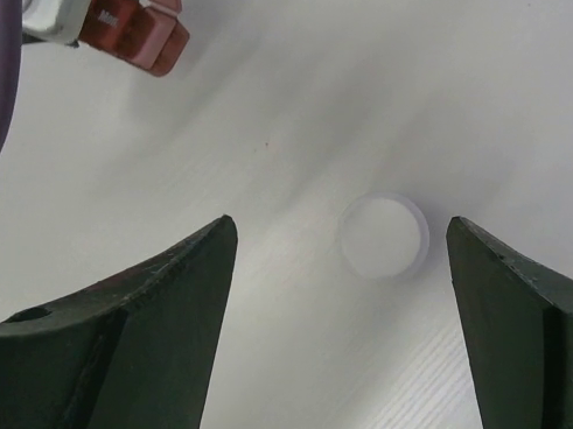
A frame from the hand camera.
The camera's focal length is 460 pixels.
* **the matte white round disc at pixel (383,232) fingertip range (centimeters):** 8
